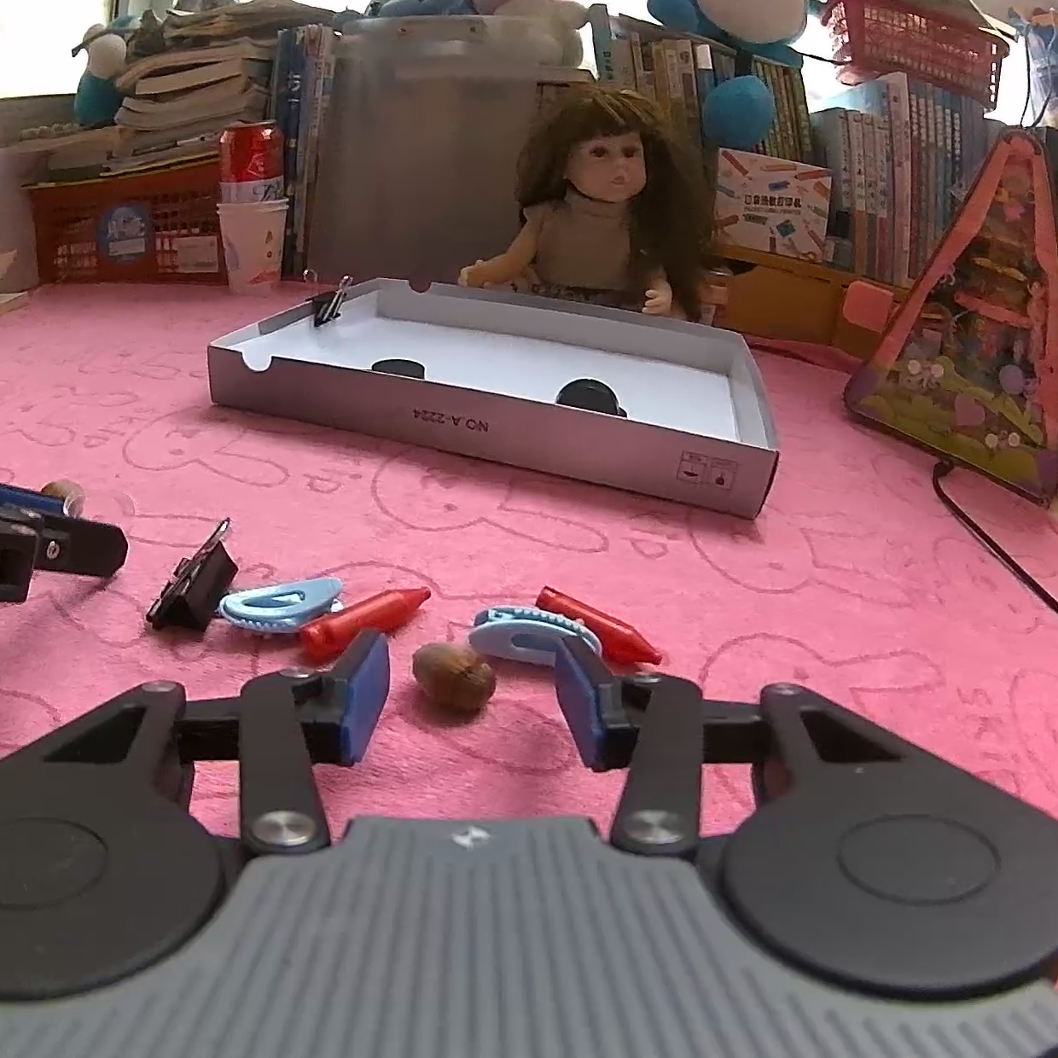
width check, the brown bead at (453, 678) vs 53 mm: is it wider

no

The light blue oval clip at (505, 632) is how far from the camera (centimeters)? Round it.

19 cm

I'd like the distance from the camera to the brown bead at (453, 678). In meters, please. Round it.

0.17 m

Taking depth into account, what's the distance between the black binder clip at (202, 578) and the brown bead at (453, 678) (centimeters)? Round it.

9 cm

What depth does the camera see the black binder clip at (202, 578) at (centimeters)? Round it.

20 cm

